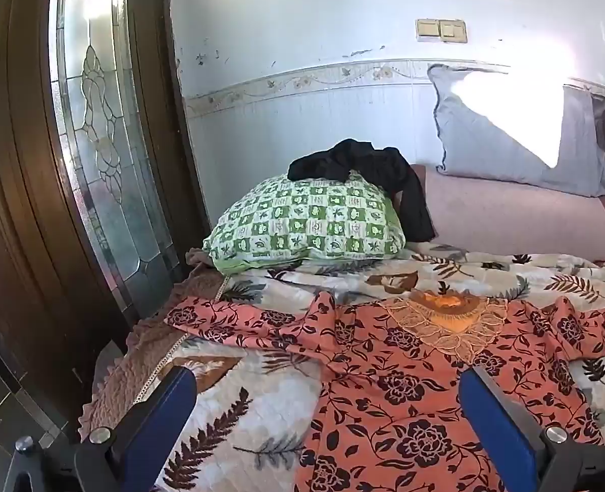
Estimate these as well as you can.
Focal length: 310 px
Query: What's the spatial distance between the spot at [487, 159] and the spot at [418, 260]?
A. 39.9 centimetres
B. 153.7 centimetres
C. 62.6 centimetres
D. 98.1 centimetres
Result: A
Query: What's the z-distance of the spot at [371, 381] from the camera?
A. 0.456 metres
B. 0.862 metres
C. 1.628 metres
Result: A
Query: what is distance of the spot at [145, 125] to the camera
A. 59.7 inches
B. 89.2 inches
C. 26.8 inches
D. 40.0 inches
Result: D
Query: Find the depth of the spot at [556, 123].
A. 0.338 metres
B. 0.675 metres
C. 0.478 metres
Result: B
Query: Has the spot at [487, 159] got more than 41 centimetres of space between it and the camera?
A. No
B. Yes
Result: B
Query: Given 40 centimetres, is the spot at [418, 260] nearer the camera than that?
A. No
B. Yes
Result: A
